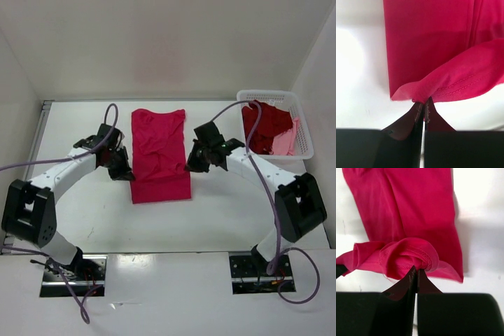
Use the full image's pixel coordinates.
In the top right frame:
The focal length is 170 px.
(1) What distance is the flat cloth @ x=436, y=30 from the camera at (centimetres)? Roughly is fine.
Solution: 20 cm
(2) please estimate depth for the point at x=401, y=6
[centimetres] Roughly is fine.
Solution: 18 cm
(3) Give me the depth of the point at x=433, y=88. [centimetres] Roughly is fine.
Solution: 13 cm
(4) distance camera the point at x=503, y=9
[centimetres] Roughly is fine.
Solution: 22 cm
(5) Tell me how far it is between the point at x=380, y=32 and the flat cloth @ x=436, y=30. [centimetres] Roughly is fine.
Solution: 7 cm
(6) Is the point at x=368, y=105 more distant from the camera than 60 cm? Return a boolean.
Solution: false
